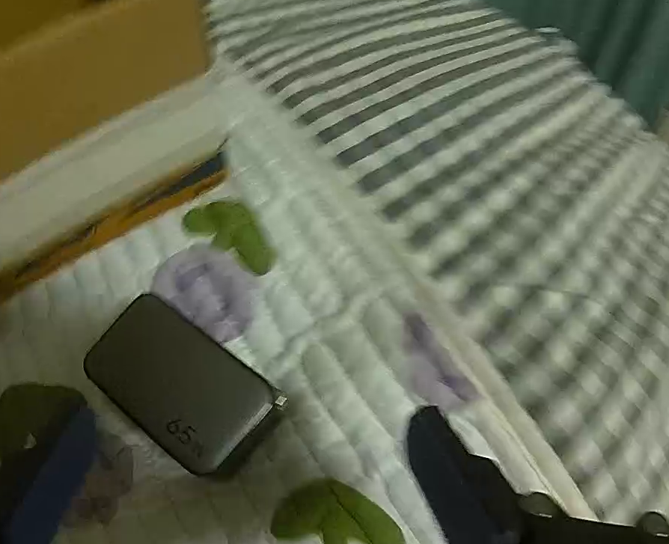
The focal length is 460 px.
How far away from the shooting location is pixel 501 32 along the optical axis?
32.4cm

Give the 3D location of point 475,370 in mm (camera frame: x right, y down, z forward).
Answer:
(53, 35, 164)

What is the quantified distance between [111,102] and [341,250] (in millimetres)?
109

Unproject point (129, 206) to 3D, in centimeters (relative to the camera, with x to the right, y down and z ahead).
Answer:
(-9.4, -3.1, 19.7)

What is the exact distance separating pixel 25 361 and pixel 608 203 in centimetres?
29.8

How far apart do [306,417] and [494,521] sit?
10.3 cm

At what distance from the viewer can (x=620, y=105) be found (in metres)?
0.296

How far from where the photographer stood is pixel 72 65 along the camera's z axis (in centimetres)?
13.0

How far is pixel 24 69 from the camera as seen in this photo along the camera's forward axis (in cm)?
11.8

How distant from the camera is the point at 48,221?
17.0 centimetres

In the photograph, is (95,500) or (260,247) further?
(260,247)

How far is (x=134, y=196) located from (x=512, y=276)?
6.79 inches

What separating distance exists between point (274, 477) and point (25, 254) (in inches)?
5.67

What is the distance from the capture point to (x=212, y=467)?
0.132m

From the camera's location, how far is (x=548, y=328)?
17.4 centimetres

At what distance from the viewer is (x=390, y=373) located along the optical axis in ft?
0.554

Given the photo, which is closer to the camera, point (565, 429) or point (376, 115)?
point (565, 429)

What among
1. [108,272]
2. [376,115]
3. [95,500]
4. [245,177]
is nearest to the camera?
[95,500]

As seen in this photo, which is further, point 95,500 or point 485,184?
point 485,184

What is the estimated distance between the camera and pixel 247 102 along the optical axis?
233 millimetres

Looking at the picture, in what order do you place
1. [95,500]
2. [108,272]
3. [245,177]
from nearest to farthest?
[95,500] → [108,272] → [245,177]

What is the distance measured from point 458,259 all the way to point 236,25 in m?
0.238

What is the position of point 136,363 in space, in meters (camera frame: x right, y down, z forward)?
(-0.067, 0.031, 0.145)
